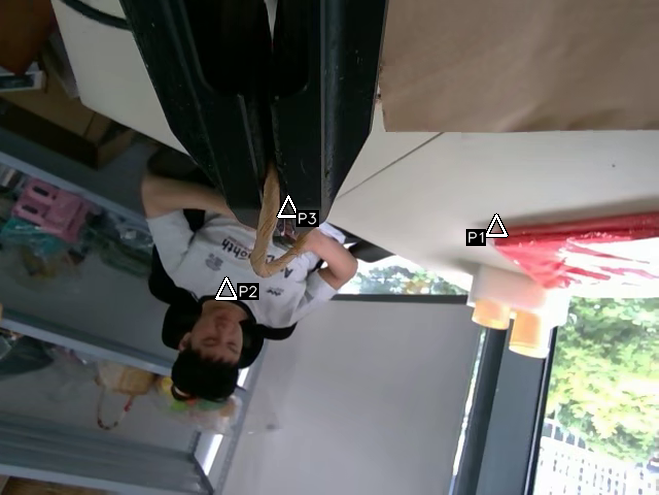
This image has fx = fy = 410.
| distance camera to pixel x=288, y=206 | 8 cm |
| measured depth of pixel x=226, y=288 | 117 cm |
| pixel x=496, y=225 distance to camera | 56 cm |
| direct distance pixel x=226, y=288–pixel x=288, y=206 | 113 cm |
